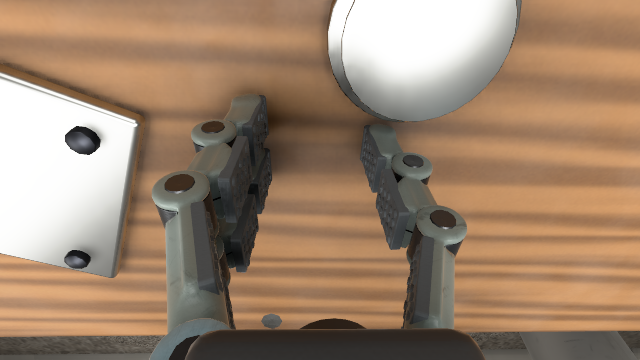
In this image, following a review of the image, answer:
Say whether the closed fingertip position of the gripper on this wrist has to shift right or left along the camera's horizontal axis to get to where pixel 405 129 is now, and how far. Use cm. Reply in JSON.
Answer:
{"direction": "right", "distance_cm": 4.0}

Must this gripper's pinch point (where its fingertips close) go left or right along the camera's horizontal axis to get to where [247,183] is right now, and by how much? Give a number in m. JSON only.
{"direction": "left", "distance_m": 0.023}

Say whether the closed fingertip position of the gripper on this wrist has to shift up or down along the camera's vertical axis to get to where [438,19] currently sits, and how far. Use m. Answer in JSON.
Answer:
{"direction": "up", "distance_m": 0.040}

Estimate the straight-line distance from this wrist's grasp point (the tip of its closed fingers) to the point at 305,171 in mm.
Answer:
20

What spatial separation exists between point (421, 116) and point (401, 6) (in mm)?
42

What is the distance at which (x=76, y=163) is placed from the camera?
5.80 inches

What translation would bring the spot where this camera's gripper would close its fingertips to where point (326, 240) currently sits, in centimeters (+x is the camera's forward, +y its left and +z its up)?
(5.0, -0.6, -4.8)

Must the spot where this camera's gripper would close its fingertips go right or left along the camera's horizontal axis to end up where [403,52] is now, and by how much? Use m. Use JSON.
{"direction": "right", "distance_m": 0.031}

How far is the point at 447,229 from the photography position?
0.321 ft

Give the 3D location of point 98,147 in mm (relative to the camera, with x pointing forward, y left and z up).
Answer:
(141, 94, 14)

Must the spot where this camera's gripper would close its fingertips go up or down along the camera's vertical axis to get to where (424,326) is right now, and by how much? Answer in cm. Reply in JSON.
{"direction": "down", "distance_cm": 4.7}

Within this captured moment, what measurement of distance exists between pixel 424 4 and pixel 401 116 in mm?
40

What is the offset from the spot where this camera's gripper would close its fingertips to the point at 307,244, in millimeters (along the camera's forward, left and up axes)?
(52, 6, -51)

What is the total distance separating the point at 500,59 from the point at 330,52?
6.0 cm

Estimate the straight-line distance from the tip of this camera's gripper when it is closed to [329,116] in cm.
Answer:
1.6

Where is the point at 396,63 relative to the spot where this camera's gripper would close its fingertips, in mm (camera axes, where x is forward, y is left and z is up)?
(-28, -29, 28)

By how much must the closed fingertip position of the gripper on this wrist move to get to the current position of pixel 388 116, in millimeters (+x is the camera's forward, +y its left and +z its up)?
(-15, -29, 12)

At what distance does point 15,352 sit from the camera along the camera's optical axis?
6.149ft

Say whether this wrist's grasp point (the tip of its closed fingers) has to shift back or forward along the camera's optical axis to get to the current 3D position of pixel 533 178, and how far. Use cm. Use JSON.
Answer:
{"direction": "forward", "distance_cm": 2.4}

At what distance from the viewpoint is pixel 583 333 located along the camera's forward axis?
52.4cm
